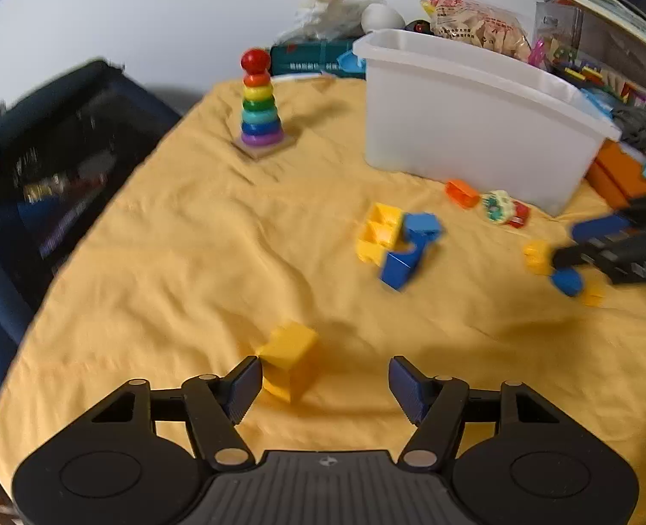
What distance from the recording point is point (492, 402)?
8.0cm

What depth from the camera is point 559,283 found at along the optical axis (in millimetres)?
216

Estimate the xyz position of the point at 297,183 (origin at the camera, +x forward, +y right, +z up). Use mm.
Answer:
(301, -24, 76)

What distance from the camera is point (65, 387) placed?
0.152 m

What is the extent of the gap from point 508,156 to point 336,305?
21.9cm

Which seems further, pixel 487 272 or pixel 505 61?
pixel 505 61

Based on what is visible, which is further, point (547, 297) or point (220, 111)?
point (220, 111)

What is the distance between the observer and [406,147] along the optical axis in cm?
29.8

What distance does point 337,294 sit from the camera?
8.49 inches

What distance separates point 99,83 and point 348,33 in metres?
0.514

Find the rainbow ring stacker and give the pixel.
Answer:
(259, 106)

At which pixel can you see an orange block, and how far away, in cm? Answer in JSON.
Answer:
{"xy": [461, 194], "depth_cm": 28.0}

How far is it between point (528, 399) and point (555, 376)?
0.453 feet

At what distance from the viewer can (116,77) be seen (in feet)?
1.606

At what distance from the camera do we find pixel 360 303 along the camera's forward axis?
8.30 inches

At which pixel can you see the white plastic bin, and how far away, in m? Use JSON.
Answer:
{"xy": [474, 128], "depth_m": 0.252}

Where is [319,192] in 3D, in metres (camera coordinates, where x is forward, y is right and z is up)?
(0.283, -0.003, 0.063)

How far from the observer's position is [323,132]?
37.5cm

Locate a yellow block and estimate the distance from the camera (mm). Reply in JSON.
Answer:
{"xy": [289, 356], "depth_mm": 153}

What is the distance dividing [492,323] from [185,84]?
958mm

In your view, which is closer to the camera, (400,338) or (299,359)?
(299,359)

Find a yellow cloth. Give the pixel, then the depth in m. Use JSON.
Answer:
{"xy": [162, 252], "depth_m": 0.233}
